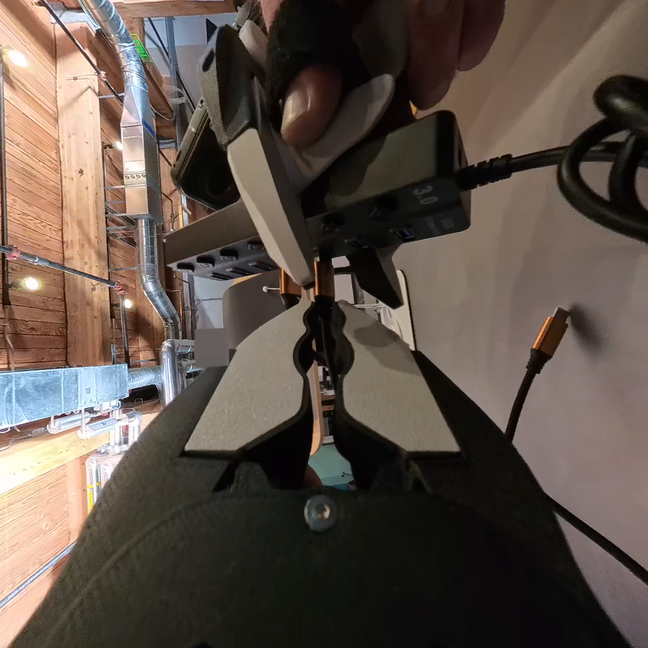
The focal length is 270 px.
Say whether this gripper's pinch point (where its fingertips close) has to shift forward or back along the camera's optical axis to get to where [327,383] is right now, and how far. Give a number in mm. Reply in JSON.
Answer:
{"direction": "forward", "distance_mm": 495}

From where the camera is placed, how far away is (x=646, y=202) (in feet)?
0.375

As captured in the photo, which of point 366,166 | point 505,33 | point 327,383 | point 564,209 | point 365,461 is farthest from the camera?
point 327,383

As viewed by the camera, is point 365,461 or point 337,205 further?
point 337,205

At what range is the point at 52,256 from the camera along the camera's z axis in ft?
9.267

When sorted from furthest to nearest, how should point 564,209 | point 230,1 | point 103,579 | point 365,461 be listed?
1. point 230,1
2. point 564,209
3. point 365,461
4. point 103,579

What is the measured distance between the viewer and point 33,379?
1694 millimetres

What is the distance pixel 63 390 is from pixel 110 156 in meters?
3.635

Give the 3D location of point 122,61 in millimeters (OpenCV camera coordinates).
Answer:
(-2448, -3187, 3306)

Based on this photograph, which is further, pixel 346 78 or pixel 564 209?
pixel 564 209

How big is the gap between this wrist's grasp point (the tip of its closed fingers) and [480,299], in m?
0.165

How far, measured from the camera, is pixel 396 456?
63 mm

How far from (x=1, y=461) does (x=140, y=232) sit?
251.7 cm

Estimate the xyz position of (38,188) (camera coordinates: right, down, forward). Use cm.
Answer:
(-288.2, -136.7, 274.9)

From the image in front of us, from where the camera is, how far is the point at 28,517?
2.340 m

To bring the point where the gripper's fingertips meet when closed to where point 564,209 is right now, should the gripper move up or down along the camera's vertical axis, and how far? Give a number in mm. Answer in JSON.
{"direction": "up", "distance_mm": 53}

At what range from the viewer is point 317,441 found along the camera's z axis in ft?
1.387

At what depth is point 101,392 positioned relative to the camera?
2205 mm

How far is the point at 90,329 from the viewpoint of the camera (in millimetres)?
2880

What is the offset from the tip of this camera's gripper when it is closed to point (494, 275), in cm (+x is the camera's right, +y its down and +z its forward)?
(13.4, -2.8, 7.1)

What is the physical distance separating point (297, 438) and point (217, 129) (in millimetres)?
108

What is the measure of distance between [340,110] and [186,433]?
0.361 ft

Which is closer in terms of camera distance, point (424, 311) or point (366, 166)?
point (366, 166)

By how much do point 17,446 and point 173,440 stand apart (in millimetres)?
2943

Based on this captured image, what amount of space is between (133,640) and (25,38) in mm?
5015

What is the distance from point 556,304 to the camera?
16.3 centimetres

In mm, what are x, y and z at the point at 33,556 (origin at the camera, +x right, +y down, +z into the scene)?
(-2520, 2016, 2359)
